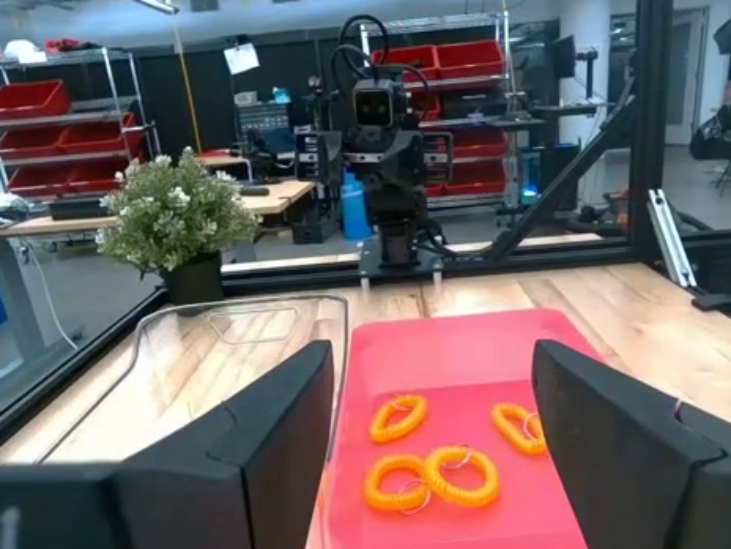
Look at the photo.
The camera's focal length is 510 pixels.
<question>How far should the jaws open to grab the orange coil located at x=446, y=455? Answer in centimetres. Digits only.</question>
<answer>5</answer>
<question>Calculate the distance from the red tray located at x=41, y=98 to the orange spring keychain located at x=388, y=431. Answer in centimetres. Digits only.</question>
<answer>543</answer>
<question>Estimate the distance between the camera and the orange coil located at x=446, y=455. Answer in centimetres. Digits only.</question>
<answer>37</answer>
